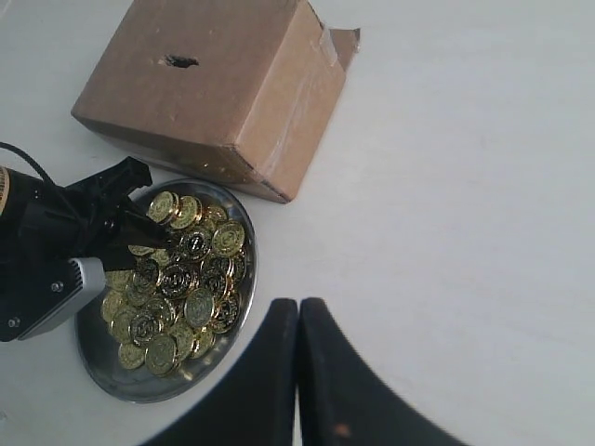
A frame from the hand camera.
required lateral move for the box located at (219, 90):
left
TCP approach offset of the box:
0.258 m
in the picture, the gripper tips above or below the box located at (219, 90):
below
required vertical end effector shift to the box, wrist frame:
up by 0.032 m
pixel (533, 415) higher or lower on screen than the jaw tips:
lower
